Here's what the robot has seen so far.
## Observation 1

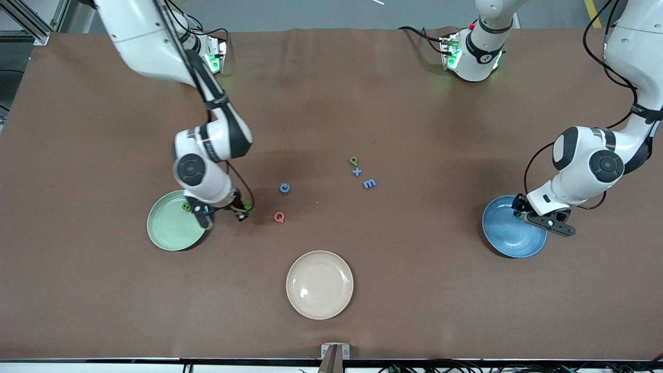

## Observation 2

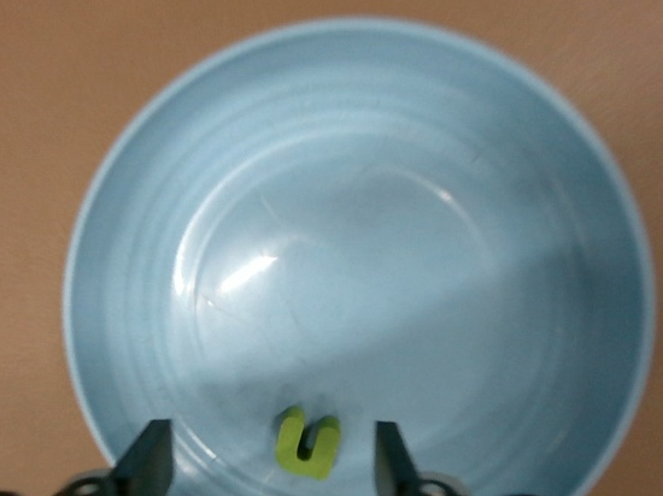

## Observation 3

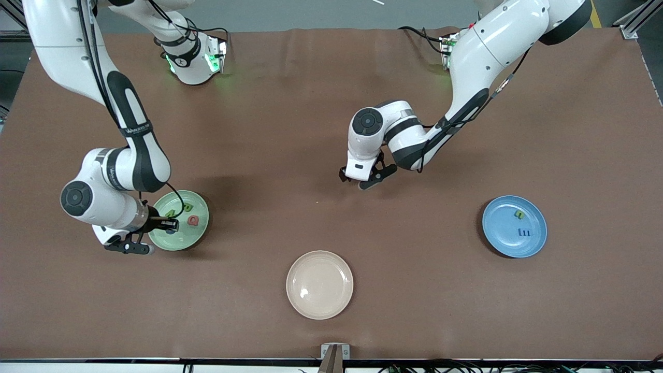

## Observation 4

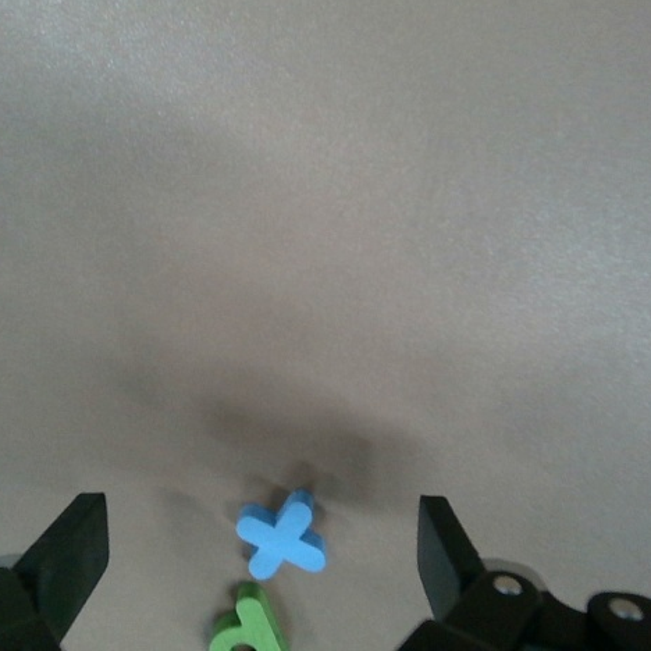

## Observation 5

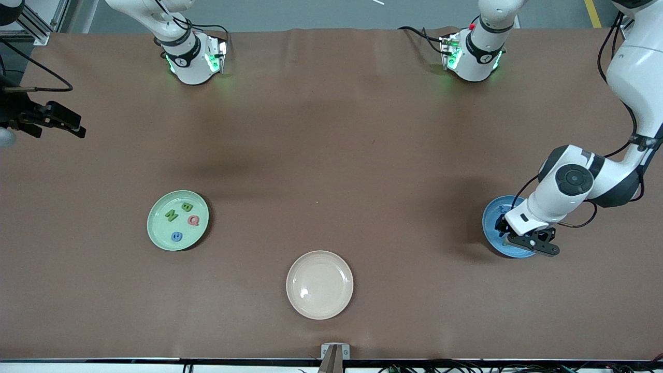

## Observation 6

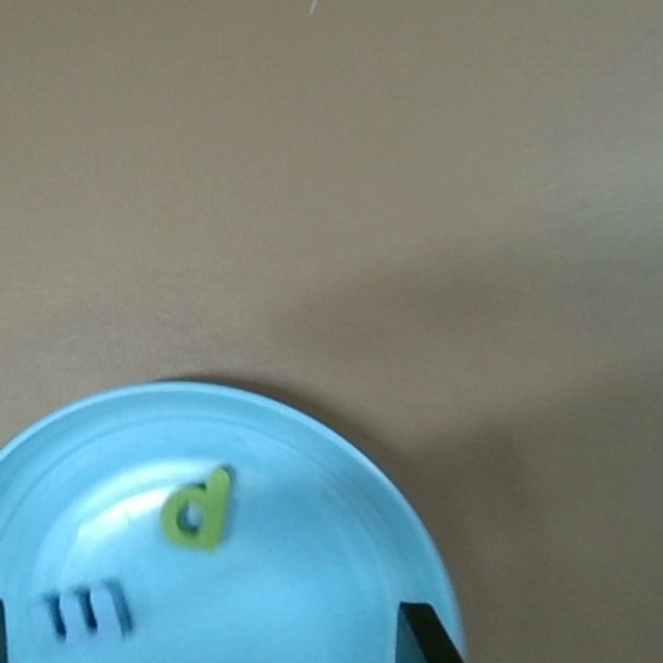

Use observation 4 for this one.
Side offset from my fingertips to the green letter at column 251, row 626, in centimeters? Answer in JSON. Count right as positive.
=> {"right_cm": -0.4}
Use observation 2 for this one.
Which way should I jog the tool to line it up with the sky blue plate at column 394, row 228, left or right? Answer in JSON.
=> {"estimate": "right"}
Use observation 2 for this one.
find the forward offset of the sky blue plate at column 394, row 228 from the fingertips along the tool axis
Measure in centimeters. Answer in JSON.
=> {"estimate_cm": 1.9}
